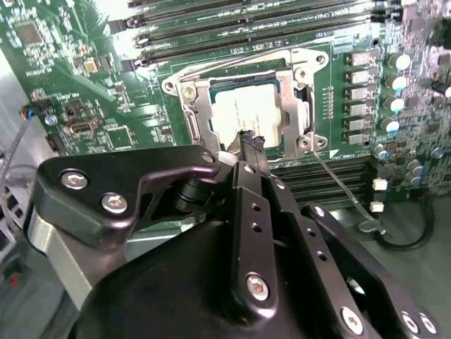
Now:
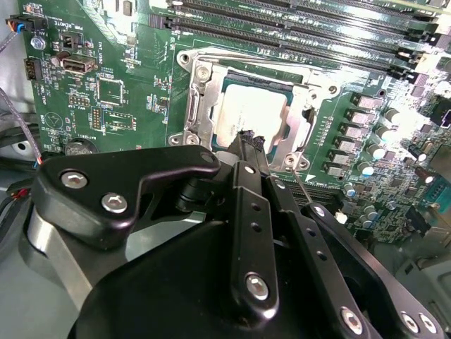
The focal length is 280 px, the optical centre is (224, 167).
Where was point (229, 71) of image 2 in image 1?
[211, 82]
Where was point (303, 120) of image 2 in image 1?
[298, 101]
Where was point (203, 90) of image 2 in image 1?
[196, 107]
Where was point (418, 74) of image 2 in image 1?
[404, 9]
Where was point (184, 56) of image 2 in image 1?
[168, 83]
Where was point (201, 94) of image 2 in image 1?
[195, 112]
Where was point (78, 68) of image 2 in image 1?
[85, 129]
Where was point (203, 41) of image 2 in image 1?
[179, 64]
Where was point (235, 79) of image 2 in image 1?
[220, 87]
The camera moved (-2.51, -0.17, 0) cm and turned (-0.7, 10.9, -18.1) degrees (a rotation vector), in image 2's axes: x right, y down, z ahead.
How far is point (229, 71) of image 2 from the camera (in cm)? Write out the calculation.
In image 1: (211, 82)
Lens distortion: small
Corrected for the turn = (211, 82) rotated by (0.7, -10.9, 18.1) degrees = (186, 68)
Disparity in x = 186 − 229 = -43 px
Pixels from centre = 186 − 224 = -38 px
Depth = (focal length × move right − pixels from centre × move ahead) / disparity = (280 × (-2.51) − (-38) × 0) / (-43) = (-702.8 − 0) / (-43) = -702.8 / (-43) = 16.3 cm
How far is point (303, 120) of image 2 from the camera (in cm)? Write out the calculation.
In image 1: (298, 101)
Lens distortion: small
Corrected for the turn = (298, 101) rotated by (0.7, -10.9, 18.1) degrees = (261, 117)
Disparity in x = 261 − 303 = -42 px
Pixels from centre = 261 − 224 = 37 px
Depth = (focal length × move right − pixels from centre × move ahead) / disparity = (280 × (-2.51) − 37 × 0) / (-42) = (-702.8 − 0) / (-42) = -702.8 / (-42) = 16.7 cm
